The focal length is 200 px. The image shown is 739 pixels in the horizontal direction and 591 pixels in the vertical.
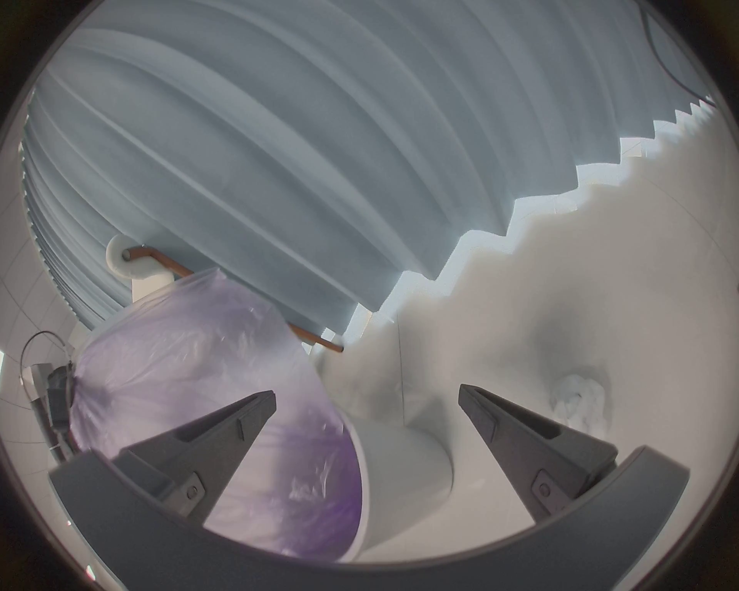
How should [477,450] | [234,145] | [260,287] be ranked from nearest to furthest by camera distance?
[477,450] → [234,145] → [260,287]

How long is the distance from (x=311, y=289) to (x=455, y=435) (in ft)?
1.732

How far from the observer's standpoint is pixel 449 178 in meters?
0.356

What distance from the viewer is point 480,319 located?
38.7cm

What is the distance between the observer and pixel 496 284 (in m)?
0.396

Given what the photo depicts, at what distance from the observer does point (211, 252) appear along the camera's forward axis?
1.421 ft

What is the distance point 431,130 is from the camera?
10.82 inches

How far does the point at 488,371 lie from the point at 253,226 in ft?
1.830

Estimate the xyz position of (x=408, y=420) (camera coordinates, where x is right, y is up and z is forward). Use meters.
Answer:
(0.084, -0.264, 0.378)

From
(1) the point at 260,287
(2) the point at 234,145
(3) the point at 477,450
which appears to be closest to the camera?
(3) the point at 477,450

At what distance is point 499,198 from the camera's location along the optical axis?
360 millimetres

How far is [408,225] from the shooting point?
1.368 feet

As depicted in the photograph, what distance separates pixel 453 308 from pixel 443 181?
28.6 cm

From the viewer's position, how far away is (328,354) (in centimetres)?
75.2

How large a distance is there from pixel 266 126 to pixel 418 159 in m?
0.292

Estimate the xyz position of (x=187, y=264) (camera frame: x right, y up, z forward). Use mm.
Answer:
(-509, 88, 436)

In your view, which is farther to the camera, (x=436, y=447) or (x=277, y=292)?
(x=277, y=292)

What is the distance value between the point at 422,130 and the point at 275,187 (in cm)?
31.7

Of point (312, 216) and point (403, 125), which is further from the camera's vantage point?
point (312, 216)

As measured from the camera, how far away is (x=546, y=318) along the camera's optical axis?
0.931 ft

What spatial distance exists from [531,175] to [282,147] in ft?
1.717

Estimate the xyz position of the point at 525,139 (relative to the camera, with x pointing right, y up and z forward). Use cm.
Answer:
(31.9, 31.9, 27.0)
